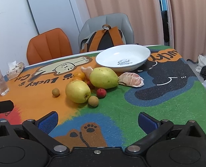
1. Estimate the distance between the camera and the plate at <142, 50>. No need to be exact. Use a full sentence.
From the viewpoint of this photo, the plate at <142, 50> is 47 cm away.
2. How far off is the spot at <53, 60> from whoever took this picture? No need to be exact. Use a full sentence.
The z-distance from the camera to the spot at <53, 60> is 72 cm.
3. Check: the spot at <123, 80> nearer than 24 cm to camera?
nope
4. Tell me the distance from the viewpoint to the spot at <118, 72>. No need to be exact. Use a full sentence.
The z-distance from the camera to the spot at <118, 72> is 42 cm.
5. How far from the camera would you say the spot at <118, 7> is? No need to be exact. Use a full sentence.
The camera sees the spot at <118, 7> at a depth of 140 cm.
